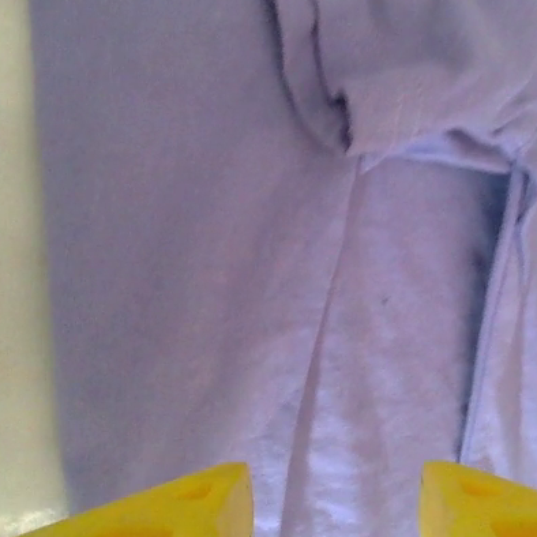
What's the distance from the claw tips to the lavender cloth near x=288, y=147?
roughly 113 mm
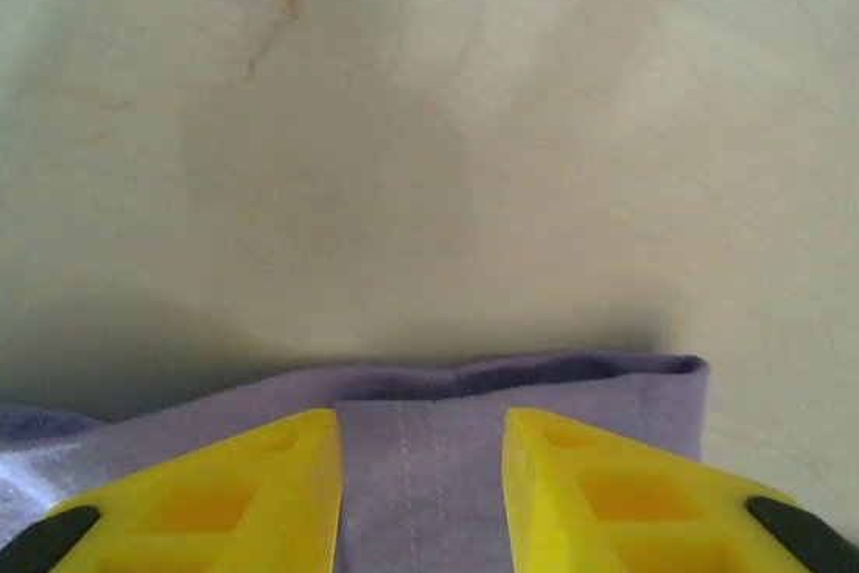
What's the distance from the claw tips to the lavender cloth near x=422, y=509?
roughly 52 mm
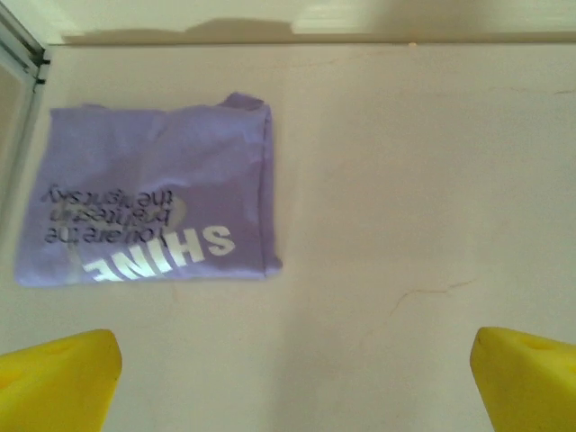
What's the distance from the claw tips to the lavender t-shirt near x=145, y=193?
roughly 286 mm
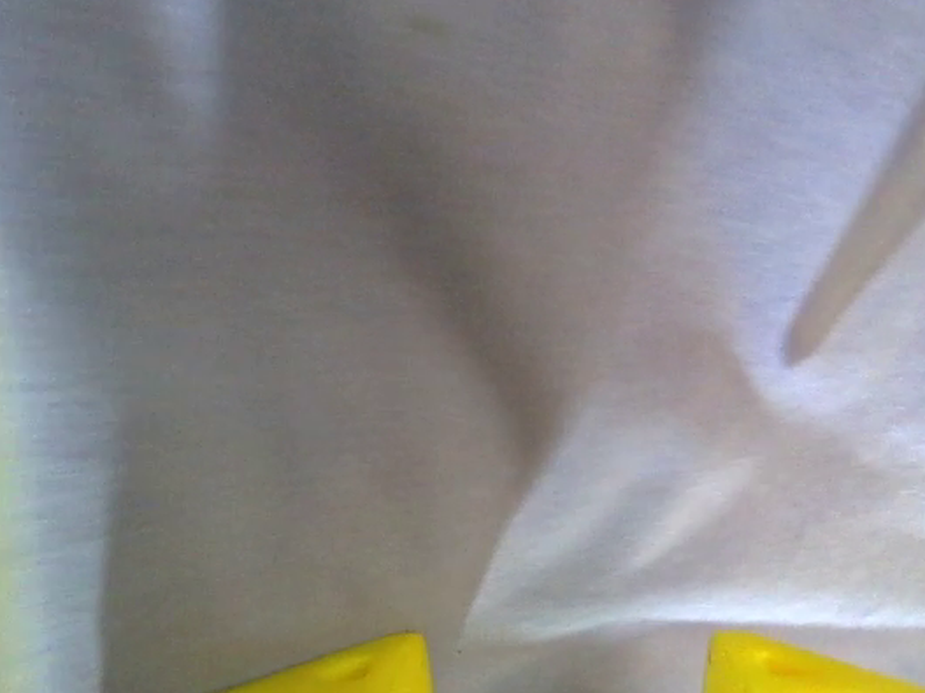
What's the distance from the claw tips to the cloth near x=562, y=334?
roughly 46 mm
